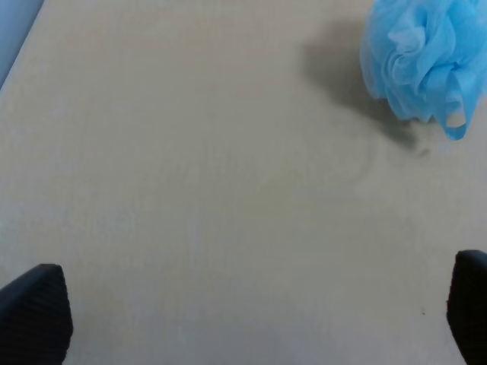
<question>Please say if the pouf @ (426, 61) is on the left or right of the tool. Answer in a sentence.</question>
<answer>The side of the gripper that the pouf @ (426, 61) is on is the right.</answer>
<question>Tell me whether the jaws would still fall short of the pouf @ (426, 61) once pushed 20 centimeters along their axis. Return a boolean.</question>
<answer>True</answer>
